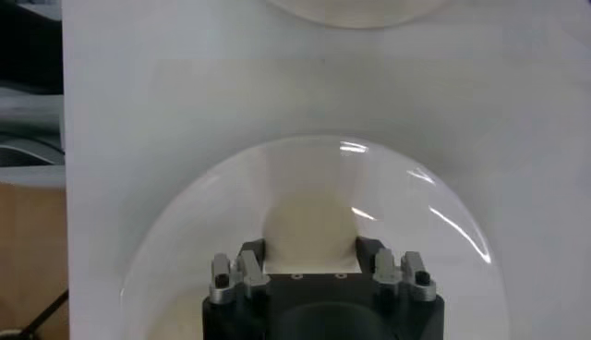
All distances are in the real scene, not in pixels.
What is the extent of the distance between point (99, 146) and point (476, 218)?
1.102ft

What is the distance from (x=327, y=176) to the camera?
24.7 centimetres

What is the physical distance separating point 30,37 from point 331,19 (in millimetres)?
707

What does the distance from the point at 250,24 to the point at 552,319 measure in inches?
15.16

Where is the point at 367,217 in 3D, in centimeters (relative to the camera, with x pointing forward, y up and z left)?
(25.7, -3.5, -5.9)

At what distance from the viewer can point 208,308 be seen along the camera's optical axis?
0.460 feet

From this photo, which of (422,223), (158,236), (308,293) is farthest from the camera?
(422,223)

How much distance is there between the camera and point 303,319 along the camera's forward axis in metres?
0.129

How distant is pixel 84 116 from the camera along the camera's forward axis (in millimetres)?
250

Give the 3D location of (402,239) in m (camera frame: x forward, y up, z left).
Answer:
(0.258, -0.054, -0.088)

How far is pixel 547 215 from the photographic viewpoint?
0.282 metres

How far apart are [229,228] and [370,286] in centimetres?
12.9

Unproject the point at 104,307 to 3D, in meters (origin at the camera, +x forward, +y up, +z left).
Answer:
(0.248, -0.108, 0.159)

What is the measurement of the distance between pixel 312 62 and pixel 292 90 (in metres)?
0.031

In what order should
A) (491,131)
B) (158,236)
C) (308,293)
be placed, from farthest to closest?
(491,131) > (158,236) > (308,293)

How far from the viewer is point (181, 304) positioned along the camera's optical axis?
0.241 metres

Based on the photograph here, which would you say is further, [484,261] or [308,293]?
[484,261]

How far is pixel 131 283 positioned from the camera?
0.738ft

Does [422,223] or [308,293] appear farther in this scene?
[422,223]

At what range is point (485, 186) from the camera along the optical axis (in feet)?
0.913

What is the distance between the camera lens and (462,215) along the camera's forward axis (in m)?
0.244

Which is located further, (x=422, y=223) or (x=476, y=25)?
(x=476, y=25)

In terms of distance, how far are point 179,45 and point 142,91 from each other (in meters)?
0.050
